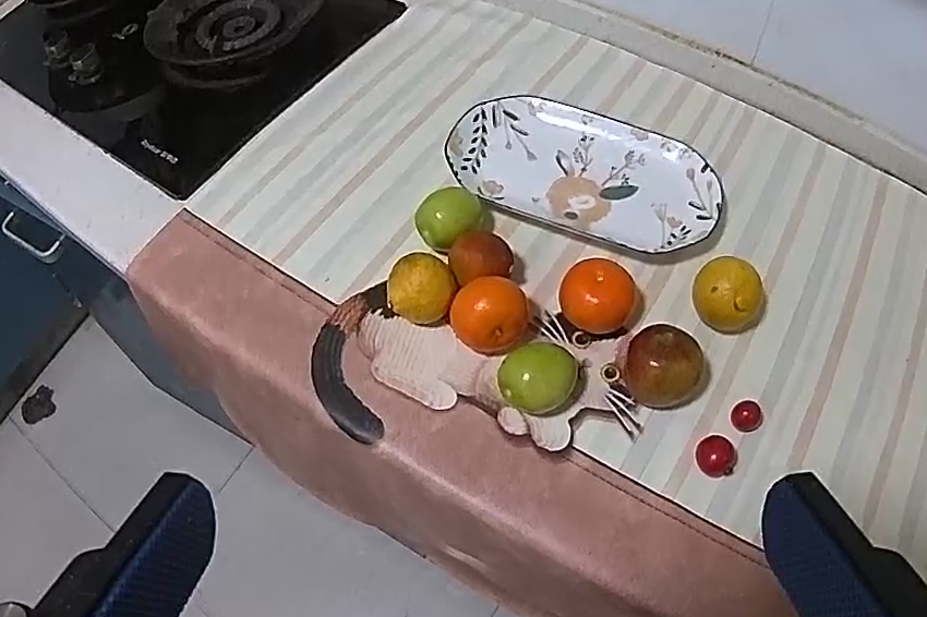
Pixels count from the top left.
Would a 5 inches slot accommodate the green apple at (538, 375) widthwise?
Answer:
Yes.
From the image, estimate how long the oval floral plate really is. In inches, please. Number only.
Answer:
10.9
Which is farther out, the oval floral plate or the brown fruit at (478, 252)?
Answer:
oval floral plate
